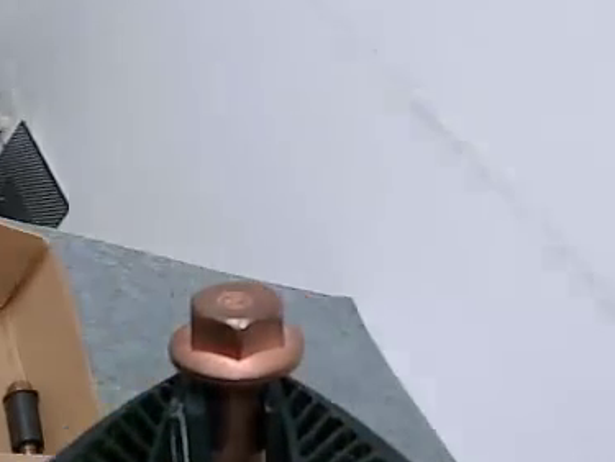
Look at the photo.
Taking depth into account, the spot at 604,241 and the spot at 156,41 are 26.5 inches apart.
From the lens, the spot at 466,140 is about 28.5 inches away.
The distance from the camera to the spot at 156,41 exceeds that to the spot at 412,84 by 10.9 inches.
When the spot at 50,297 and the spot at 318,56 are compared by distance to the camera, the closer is the spot at 50,297.
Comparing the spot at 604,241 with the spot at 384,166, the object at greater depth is the spot at 384,166.
